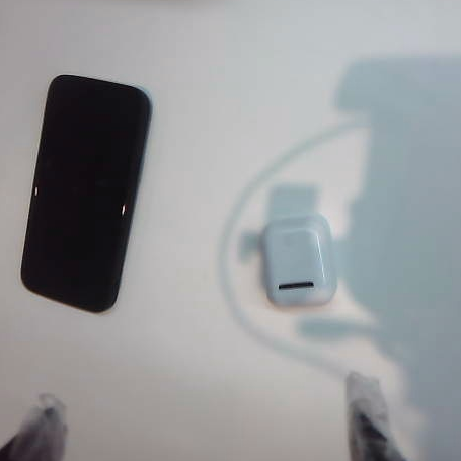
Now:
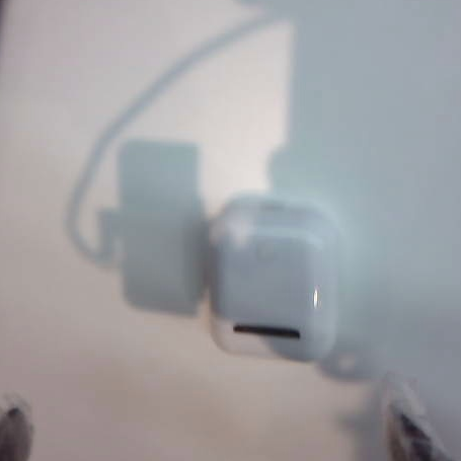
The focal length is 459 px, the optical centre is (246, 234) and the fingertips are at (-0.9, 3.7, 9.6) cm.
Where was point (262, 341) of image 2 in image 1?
[294, 292]
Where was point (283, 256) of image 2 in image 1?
[298, 241]
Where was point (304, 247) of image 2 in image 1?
[307, 235]
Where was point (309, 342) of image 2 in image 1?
[319, 288]
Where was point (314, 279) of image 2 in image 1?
[316, 252]
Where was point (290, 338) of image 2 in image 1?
[308, 287]
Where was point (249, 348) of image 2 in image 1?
[287, 298]
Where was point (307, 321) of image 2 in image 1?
[316, 275]
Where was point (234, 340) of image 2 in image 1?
[279, 294]
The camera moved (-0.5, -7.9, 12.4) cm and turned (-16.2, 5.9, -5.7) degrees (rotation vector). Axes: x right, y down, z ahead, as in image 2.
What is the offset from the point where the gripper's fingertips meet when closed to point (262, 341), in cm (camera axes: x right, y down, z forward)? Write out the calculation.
Match in image 1: (294, 292)
Lens distortion: small
Corrected for the turn = (294, 292) rotated by (16.2, -5.9, 5.7) degrees = (247, 164)
Shift in y = 164 - 341 = -177 px
Pixels from centre = 164 - 234 = -70 px
Depth = (focal length * move down - pixels from centre * move ahead) / shift = (459 * (-7.9) - (-70) * 12.4) / (-177) = (-3626.1 - (-868)) / (-177) = -2758.1 / (-177) = 15.6 cm
Right of the camera = (x - centre x) * depth / focal length = (262 - 246) * 15.6 / 459 = 0.5 cm
Down from the camera = (y - centre y) * depth / focal length = (341 - 234) * 15.6 / 459 = 3.6 cm
From the fingertips = (right, down, depth) - fingertips = (0.5, 3.6, 15.6) - (-0.9, 3.7, 9.6) = (1.4, -0.1, 6.0) cm
Between the fingers? no
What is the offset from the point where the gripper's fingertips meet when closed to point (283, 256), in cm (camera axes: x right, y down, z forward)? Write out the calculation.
Match in image 1: (298, 241)
Lens distortion: small
Corrected for the turn = (298, 241) rotated by (16.2, -5.9, 5.7) degrees = (257, 112)
Shift in y = 112 - 256 = -144 px
Pixels from centre = 112 - 234 = -122 px
Depth = (focal length * move down - pixels from centre * move ahead) / shift = (459 * (-7.9) - (-122) * 12.4) / (-144) = (-3626.1 - (-1512.8)) / (-144) = -2113.3 / (-144) = 14.7 cm
Right of the camera = (x - centre x) * depth / focal length = (283 - 246) * 14.7 / 459 = 1.2 cm
Down from the camera = (y - centre y) * depth / focal length = (256 - 234) * 14.7 / 459 = 0.7 cm
From the fingertips = (right, down, depth) - fingertips = (1.2, 0.7, 14.7) - (-0.9, 3.7, 9.6) = (2.1, -3.0, 5.1) cm
Between the fingers? no
